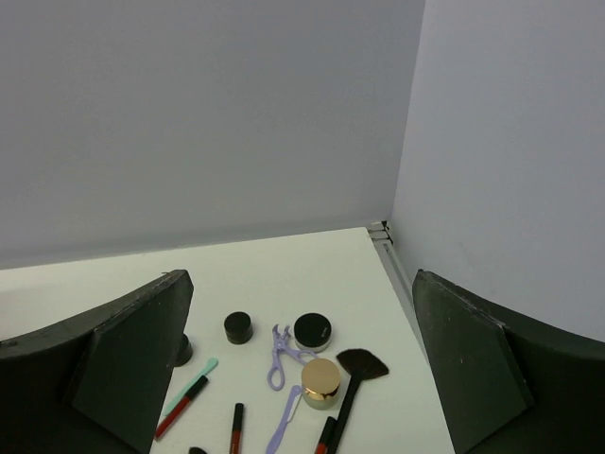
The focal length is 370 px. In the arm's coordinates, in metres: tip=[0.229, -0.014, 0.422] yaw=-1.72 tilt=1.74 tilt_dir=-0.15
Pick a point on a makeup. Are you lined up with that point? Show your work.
Makeup: pixel (319, 375)
Spot straight below the gripper: below the picture
Offset right in the picture: about 0.014 m
Offset up in the picture: about 0.171 m
Picture right, in the arm's axes = (cos(yaw), sin(yaw)) = (cos(-1.72), sin(-1.72)) = (-0.149, -0.989)
Picture up, in the arm's axes = (-sin(yaw), cos(yaw)) = (0.989, -0.149)
Move = offset right * picture right + offset up * picture up = 0.014 * (-0.149, -0.989) + 0.171 * (0.989, -0.149) = (0.167, -0.039) m
Target = tip + move = (0.229, -0.014) + (0.167, -0.039) = (0.396, -0.053) m
Length of the move = sqrt(0.167^2 + (-0.039)^2) = 0.171 m
Lined up (within 0.02 m)? 0.171 >= 0.02, so no
